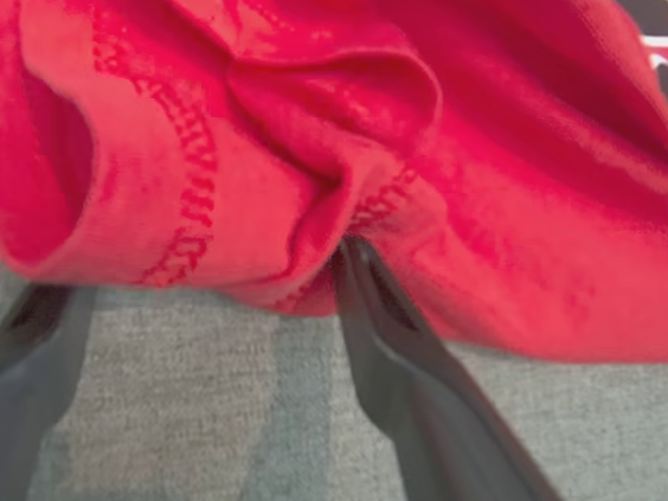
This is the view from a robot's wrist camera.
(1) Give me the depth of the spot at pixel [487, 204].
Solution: roughly 13 cm
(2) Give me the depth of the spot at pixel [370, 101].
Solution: roughly 10 cm
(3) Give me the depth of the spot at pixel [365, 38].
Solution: roughly 11 cm
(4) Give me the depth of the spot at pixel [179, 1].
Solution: roughly 9 cm
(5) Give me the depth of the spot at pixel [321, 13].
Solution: roughly 11 cm
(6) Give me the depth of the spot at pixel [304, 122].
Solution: roughly 10 cm
